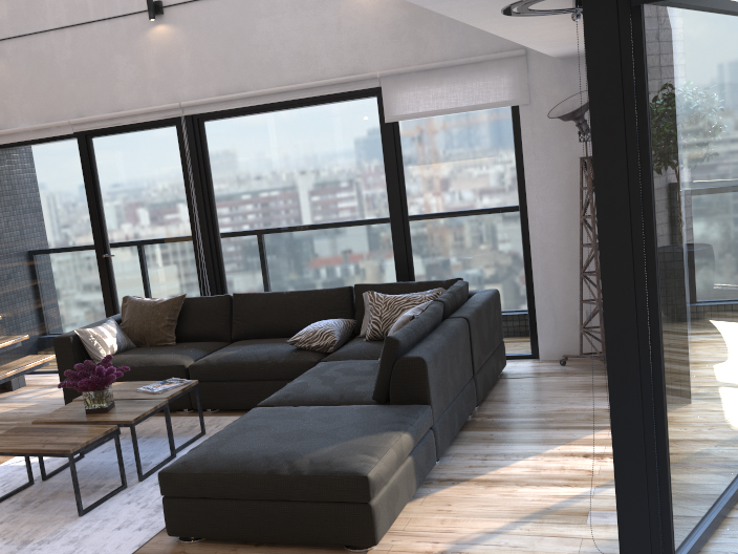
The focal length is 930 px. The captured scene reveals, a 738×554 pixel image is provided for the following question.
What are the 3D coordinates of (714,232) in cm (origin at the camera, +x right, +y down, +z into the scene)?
(103, -13, 284)

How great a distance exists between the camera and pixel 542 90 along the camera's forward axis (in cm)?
639

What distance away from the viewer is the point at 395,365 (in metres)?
4.68

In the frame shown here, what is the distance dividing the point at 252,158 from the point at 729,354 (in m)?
4.92

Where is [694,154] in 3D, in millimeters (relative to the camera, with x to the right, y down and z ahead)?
(961, -359, 2828)

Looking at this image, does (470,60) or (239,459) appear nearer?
(239,459)

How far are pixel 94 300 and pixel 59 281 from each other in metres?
0.38

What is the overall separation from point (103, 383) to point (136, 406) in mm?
232

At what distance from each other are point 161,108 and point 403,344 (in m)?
3.52

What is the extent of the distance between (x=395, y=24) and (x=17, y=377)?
13.8 ft

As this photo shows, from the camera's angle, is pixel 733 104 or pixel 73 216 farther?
pixel 73 216

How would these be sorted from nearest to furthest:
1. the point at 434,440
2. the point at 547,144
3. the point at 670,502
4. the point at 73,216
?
the point at 670,502
the point at 434,440
the point at 547,144
the point at 73,216

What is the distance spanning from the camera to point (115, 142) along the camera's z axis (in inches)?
299

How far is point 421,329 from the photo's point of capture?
501cm

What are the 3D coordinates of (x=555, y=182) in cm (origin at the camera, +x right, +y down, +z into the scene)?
(127, -64, 646)

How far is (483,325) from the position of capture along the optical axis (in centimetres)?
589

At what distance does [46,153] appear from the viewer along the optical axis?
7.80 meters

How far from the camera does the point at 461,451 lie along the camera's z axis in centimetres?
491

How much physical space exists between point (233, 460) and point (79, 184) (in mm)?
4466

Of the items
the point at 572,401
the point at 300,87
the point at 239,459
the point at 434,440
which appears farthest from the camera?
the point at 300,87

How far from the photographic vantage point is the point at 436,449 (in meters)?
4.69

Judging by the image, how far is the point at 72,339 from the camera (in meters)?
6.49

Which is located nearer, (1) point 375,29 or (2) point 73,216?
(1) point 375,29
